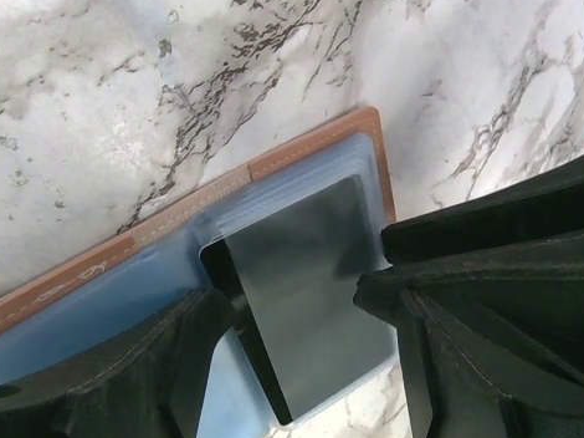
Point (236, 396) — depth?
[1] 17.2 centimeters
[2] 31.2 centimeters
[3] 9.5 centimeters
1

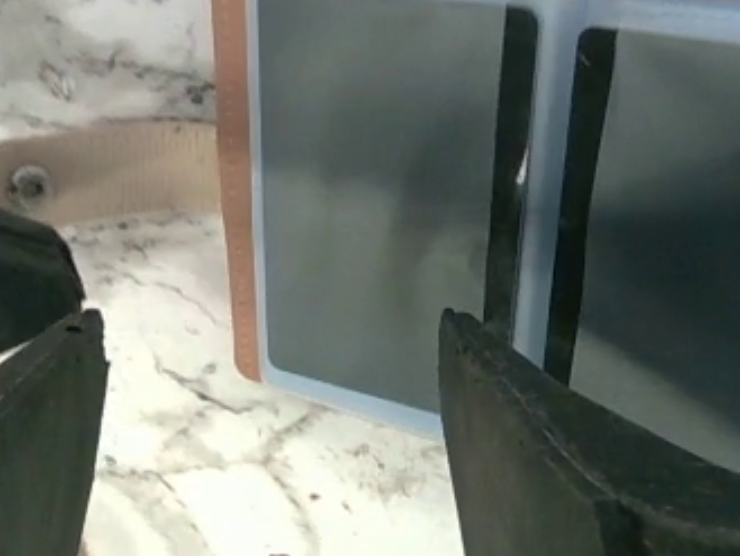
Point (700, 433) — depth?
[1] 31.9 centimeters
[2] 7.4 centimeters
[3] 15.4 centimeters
3

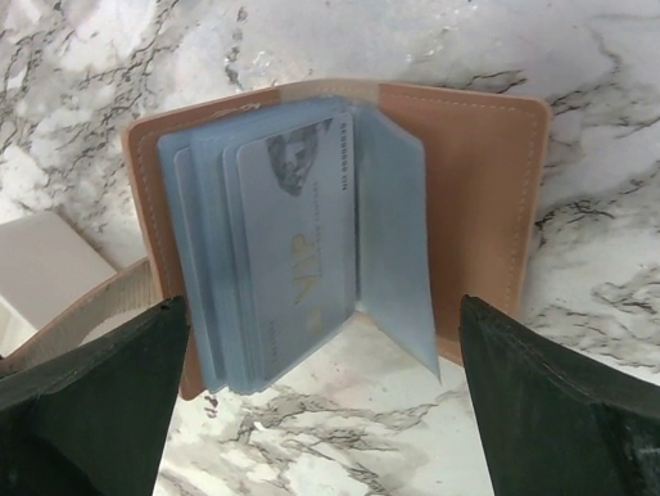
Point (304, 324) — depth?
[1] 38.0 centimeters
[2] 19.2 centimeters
2

